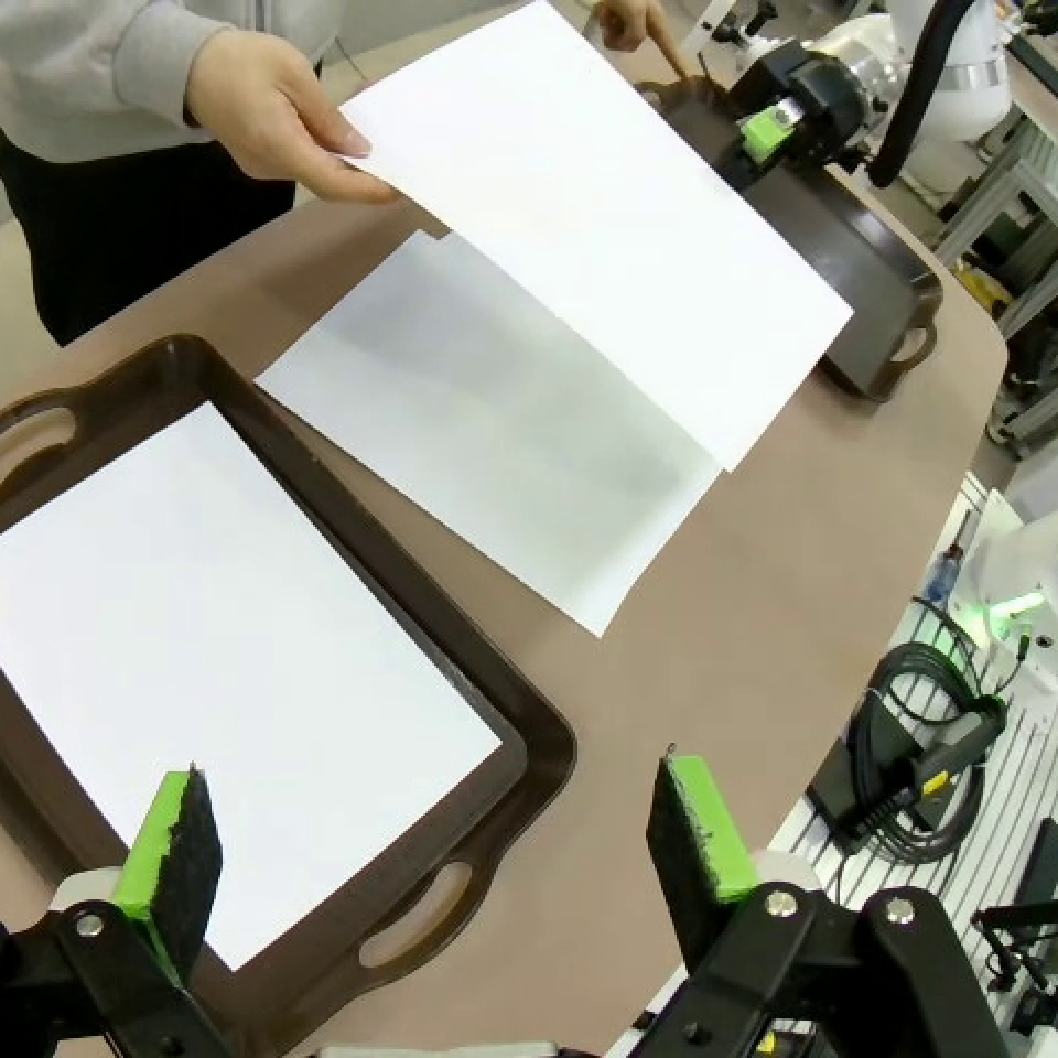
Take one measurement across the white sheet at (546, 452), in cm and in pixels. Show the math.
True size ~ 29.9 cm
Endpoints: (344, 300), (665, 541)
Size in pixels = sqrt((665 - 344)**2 + (541 - 300)**2) = 401 px
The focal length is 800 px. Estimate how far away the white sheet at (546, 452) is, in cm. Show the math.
Distance from the camera = focal length * true size / size in pixels = 800 * 29.9 / 401 = 59.7 cm
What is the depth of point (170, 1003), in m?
0.08
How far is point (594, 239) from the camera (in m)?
0.44
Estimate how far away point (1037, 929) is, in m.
0.56
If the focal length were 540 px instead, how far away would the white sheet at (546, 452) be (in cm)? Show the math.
Distance from the camera = focal length * true size / size in pixels = 540 * 29.9 / 401 = 40.3 cm
